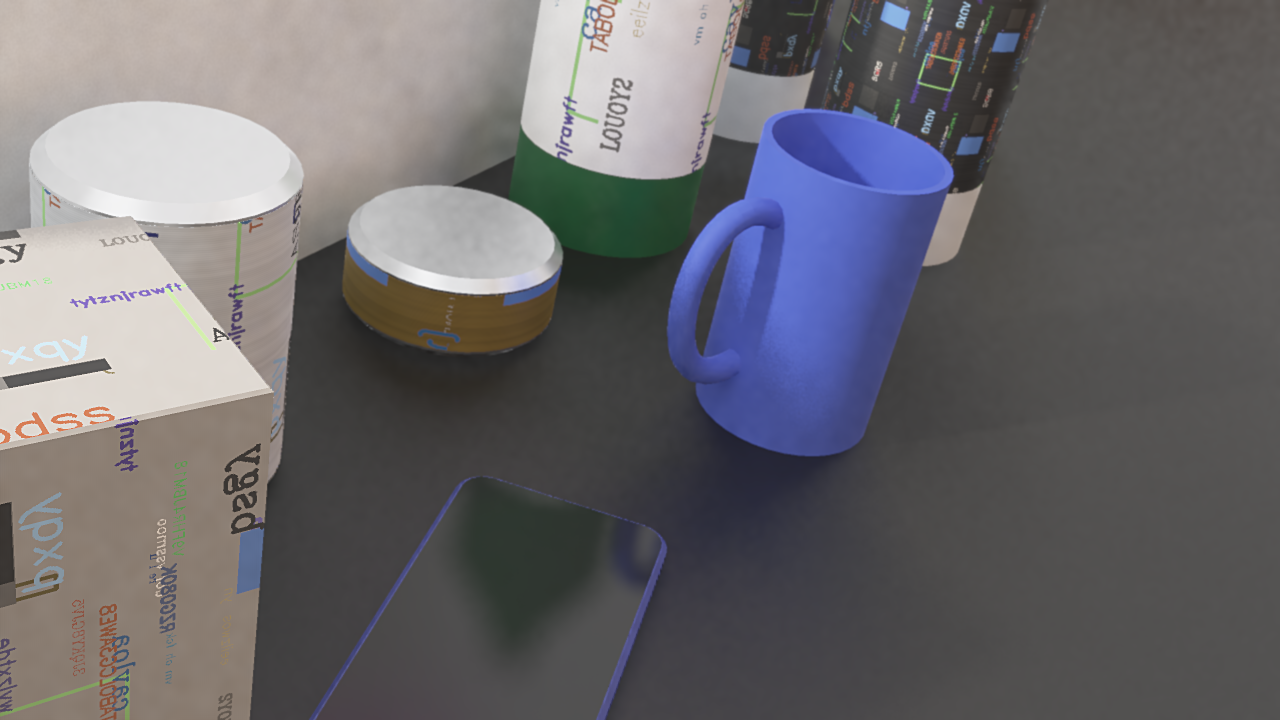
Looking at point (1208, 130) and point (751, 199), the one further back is point (1208, 130).
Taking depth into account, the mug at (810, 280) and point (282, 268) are 0.185 metres apart.
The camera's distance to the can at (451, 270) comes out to 0.524 metres.
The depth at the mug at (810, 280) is 0.491 metres.
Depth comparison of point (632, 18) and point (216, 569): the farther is point (632, 18).
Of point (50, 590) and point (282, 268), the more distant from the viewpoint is point (282, 268).
